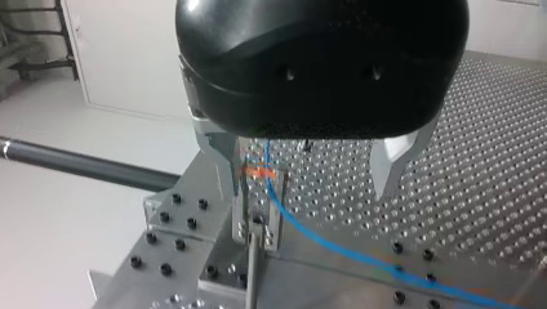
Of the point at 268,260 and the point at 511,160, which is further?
the point at 511,160

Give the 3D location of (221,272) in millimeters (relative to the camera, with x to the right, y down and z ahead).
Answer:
(-51, 101, 361)

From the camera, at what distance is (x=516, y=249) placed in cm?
42.0

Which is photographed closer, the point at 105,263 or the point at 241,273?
the point at 241,273

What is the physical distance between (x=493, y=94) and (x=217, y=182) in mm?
561

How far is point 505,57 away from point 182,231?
85.5cm

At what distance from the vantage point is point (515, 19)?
128.9 cm

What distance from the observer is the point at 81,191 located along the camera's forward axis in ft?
4.829

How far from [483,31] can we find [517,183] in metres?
1.026

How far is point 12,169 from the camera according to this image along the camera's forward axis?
1540 millimetres

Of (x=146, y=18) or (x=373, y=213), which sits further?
(x=146, y=18)

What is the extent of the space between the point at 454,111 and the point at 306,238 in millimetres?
406

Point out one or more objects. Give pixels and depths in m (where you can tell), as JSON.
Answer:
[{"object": "cable", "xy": [302, 228]}, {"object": "black bar", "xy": [84, 168], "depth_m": 0.520}, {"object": "clip", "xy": [261, 173]}]

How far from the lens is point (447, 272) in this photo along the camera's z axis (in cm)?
38.8

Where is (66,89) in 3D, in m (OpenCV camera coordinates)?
(-1.081, -0.379, 2.025)

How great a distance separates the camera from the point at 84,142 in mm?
1695

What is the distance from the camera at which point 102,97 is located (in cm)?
185.2

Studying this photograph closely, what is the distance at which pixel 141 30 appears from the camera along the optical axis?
5.260ft
